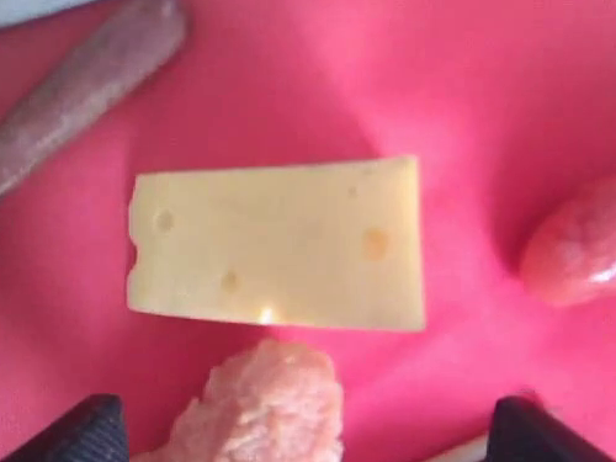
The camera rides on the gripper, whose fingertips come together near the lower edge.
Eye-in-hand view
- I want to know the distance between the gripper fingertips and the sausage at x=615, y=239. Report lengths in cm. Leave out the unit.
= 8.4
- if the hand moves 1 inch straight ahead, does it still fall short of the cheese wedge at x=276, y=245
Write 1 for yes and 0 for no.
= 0
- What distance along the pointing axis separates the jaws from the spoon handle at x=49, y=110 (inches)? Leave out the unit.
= 1.4
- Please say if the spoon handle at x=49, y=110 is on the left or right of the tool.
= left
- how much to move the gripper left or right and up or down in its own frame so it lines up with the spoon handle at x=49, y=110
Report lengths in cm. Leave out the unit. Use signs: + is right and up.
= [-5.6, 6.0]
